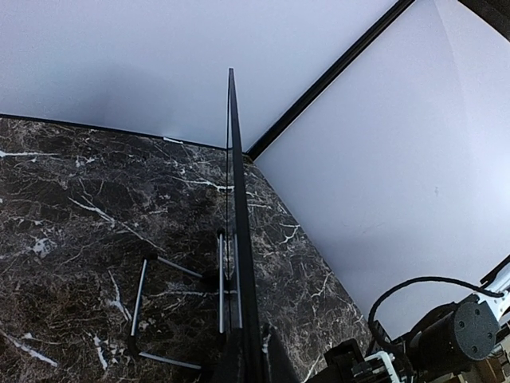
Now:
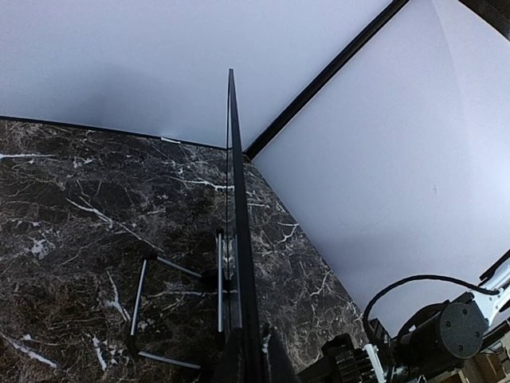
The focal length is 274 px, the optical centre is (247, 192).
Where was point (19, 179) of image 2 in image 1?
[21, 178]
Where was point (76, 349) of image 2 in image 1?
[77, 348]
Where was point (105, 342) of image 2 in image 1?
[106, 341]
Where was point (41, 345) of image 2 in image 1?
[41, 344]
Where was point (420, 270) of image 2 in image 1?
[424, 271]
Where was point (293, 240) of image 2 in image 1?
[295, 241]
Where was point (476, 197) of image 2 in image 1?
[478, 200]
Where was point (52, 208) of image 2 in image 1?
[54, 207]
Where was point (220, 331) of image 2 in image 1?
[221, 332]
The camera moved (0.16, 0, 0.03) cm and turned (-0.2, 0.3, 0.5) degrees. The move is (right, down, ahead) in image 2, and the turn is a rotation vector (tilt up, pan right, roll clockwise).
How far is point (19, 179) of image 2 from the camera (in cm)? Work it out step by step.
In image 1: (21, 178)
Lens distortion: too large to triangulate
Estimated depth ≈ 28.7 cm
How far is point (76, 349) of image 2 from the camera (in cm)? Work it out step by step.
In image 1: (77, 348)
Lens distortion: too large to triangulate
Estimated depth ≈ 21.6 cm
